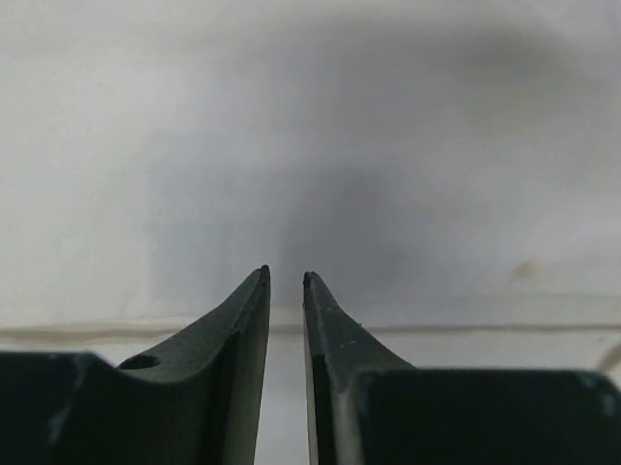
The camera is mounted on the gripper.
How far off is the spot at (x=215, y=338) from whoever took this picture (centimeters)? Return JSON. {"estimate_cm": 8.8}
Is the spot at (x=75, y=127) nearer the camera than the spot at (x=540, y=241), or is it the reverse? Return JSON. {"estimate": "spot at (x=75, y=127)"}
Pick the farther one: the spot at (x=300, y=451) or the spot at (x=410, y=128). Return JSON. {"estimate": "spot at (x=300, y=451)"}
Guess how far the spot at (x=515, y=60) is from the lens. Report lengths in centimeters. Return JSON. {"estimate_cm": 16.2}
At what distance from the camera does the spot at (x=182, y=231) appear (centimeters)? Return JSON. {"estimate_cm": 16.4}
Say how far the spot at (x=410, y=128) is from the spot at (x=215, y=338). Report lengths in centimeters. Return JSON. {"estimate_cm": 11.0}
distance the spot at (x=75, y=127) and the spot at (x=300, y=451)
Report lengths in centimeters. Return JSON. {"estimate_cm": 16.8}
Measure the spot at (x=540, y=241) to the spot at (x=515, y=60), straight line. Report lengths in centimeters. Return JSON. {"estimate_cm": 7.6}
